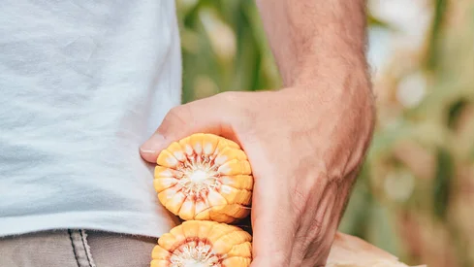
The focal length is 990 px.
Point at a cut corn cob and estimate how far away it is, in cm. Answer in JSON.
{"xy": [205, 179], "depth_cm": 46.5}
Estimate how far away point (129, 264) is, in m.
0.46
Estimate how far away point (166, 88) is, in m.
0.53
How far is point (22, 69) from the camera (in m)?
0.45
